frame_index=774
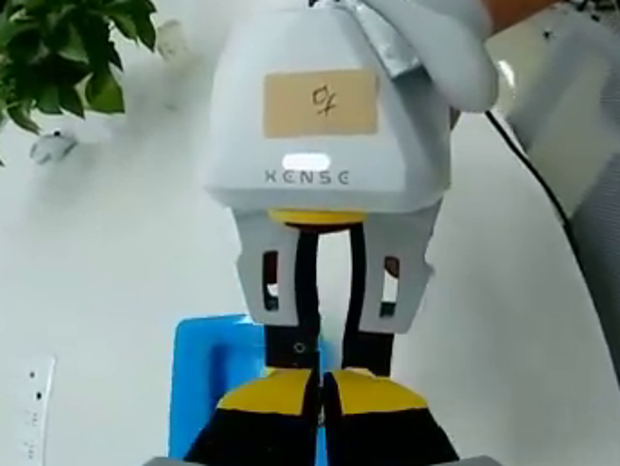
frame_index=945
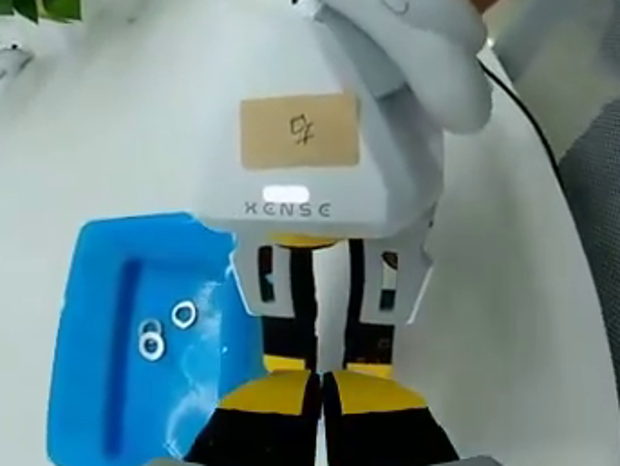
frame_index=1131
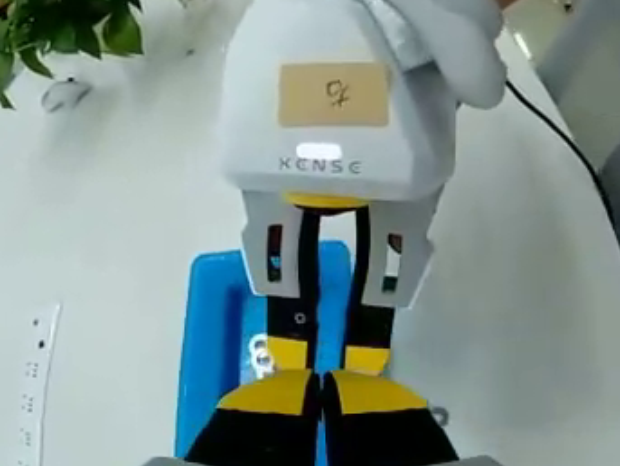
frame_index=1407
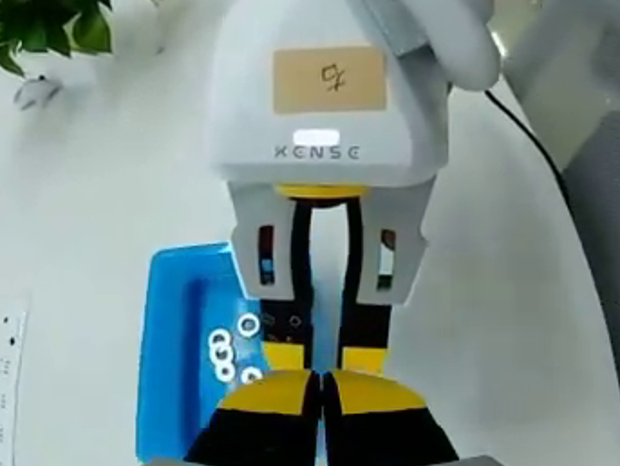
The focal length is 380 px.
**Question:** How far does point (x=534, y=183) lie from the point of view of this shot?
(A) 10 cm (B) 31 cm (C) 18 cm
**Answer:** B

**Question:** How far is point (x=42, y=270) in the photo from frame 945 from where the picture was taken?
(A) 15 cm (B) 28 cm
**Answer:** B

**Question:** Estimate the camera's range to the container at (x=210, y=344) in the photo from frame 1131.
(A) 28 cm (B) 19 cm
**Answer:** A

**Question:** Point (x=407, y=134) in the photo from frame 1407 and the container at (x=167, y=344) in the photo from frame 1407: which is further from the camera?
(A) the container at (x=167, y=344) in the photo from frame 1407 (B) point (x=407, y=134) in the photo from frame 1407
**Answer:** A

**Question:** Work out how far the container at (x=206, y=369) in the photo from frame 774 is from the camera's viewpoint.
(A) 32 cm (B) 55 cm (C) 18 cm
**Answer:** A

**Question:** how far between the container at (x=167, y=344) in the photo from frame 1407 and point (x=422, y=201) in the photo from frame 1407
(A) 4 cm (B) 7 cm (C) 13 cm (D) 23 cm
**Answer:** D

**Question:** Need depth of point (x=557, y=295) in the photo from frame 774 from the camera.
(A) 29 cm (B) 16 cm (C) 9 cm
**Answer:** A

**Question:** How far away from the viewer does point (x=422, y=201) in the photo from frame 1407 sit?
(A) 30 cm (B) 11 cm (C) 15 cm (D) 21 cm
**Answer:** C

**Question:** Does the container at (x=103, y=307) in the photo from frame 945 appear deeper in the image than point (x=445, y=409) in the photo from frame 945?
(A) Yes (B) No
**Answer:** A

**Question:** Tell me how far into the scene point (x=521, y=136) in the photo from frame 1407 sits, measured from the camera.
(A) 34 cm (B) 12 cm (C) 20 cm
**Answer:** A

